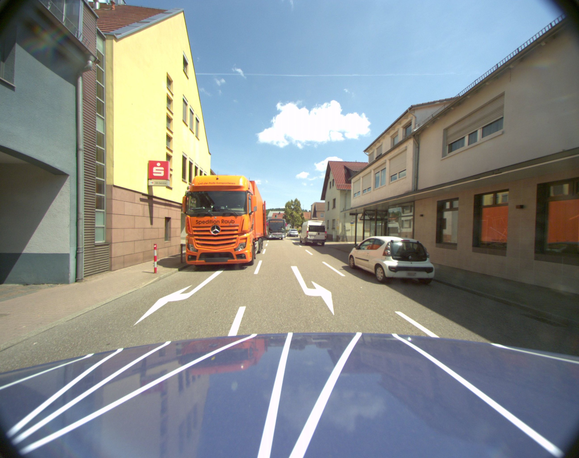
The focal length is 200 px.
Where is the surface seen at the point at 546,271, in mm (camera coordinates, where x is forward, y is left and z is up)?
(5544, -6977, -1104)

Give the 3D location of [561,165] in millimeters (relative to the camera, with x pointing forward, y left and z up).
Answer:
(4342, -5778, 1402)

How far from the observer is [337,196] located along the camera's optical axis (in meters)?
27.2

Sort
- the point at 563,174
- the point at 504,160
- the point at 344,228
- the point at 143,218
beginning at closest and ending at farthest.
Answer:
the point at 563,174, the point at 504,160, the point at 143,218, the point at 344,228

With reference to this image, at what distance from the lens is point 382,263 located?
19.9 feet

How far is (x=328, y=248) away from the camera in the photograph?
1942cm

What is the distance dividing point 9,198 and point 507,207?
47.3 feet

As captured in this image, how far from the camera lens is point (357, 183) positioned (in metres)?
19.5

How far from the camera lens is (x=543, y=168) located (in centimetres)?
462

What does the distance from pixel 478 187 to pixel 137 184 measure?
41.2 feet

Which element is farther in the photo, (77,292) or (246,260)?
(246,260)

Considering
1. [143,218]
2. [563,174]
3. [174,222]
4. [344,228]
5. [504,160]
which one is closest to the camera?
[563,174]

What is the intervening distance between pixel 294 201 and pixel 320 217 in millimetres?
12325

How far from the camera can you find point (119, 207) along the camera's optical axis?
730cm

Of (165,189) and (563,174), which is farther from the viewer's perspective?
(165,189)

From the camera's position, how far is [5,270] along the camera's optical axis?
529 centimetres

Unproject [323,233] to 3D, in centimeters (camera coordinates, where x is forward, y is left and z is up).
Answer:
(1955, -314, -24)

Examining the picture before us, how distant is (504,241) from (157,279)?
38.8ft

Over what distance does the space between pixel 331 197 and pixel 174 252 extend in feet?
77.1

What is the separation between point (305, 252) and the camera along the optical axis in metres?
15.4

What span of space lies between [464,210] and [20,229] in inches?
562

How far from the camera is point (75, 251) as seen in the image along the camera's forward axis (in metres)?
5.54

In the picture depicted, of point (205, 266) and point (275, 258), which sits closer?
point (205, 266)
